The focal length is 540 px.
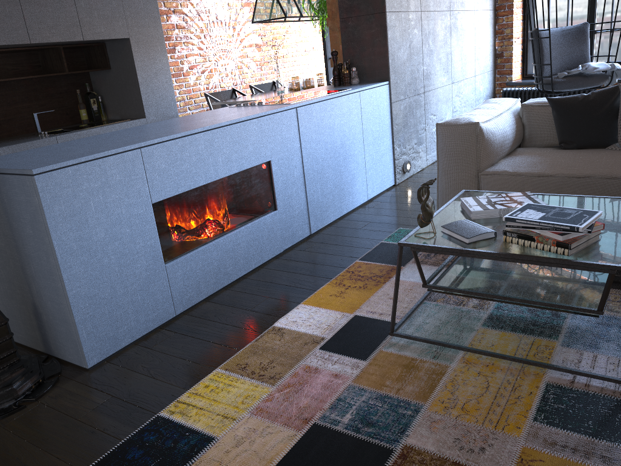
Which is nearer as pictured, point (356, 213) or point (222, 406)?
point (222, 406)

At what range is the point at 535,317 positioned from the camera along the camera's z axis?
7.22ft

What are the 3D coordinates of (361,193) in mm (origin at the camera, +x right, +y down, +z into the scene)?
(376, -316, 3990)

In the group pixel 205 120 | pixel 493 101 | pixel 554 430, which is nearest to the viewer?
pixel 554 430

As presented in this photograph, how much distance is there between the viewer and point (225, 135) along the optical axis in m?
2.73

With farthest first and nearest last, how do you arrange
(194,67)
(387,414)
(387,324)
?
(194,67)
(387,324)
(387,414)

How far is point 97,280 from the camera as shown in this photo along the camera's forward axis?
218 centimetres

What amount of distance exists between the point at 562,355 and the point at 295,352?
3.24ft

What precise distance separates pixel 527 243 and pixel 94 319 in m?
1.69

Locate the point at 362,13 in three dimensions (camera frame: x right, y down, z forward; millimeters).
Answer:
(403, -1710, 4130)

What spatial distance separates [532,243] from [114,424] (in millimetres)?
1567

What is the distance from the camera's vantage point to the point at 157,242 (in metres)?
2.43

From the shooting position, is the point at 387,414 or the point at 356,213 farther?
the point at 356,213

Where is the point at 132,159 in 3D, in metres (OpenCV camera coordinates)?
(-0.75, -0.33, 2.27)

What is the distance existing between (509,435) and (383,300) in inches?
38.8

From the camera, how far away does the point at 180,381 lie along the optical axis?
2051 mm

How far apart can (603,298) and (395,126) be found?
9.30 feet

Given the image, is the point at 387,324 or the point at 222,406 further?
the point at 387,324

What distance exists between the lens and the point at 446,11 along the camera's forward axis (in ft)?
16.5

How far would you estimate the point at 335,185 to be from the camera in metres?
3.67

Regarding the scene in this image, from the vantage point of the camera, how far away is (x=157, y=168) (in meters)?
2.39

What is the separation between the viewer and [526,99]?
6063 mm

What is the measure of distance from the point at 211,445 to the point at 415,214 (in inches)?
94.1
